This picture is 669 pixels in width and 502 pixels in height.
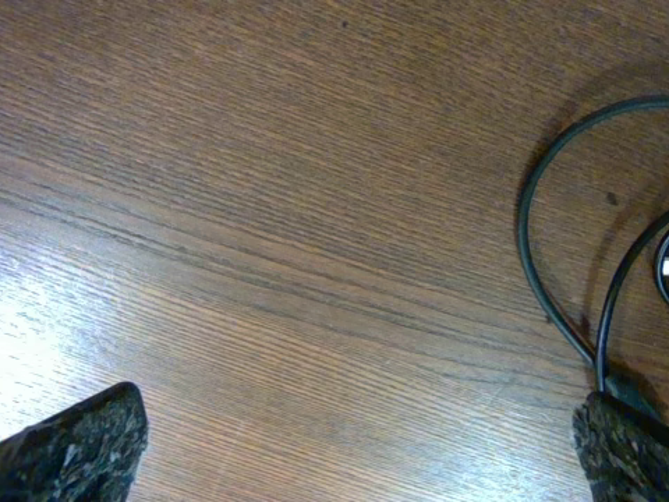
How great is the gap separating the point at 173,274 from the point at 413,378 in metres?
0.106

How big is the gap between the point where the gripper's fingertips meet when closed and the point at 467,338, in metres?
0.096

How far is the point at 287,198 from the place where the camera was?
0.174 metres

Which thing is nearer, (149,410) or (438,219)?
(438,219)

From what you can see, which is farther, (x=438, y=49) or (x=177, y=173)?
(x=177, y=173)

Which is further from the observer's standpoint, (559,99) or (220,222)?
(220,222)

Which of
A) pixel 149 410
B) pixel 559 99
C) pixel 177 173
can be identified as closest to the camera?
pixel 559 99

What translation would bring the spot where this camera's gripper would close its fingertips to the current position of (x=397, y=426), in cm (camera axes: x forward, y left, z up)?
(9.7, -2.0, -4.1)

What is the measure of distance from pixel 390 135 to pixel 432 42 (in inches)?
1.36

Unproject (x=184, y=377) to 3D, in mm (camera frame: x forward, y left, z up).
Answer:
(197, 63, -53)

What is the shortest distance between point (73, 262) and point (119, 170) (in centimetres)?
4.3

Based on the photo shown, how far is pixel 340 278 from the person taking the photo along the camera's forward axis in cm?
17.9

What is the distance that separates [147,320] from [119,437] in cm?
11.0

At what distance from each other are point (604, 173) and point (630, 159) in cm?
1.0

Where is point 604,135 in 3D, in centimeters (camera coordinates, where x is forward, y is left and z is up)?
(15.5, -9.7, 4.2)

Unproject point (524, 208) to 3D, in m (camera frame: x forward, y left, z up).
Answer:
(0.164, -0.071, 0.016)

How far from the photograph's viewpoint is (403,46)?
15.6 cm

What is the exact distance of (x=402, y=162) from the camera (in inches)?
6.51

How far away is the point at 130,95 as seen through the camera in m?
0.171

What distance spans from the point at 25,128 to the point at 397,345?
0.539 ft

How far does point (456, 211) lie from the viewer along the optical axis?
0.549ft

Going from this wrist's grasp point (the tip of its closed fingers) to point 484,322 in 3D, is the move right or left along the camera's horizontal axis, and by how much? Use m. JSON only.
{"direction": "right", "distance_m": 0.053}

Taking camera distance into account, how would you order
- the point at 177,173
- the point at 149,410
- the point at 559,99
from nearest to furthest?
1. the point at 559,99
2. the point at 177,173
3. the point at 149,410

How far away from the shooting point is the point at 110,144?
176mm

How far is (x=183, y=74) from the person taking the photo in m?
0.167

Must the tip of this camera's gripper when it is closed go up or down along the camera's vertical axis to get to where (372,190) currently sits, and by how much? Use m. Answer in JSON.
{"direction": "up", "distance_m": 0.057}

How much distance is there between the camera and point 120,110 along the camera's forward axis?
173 mm
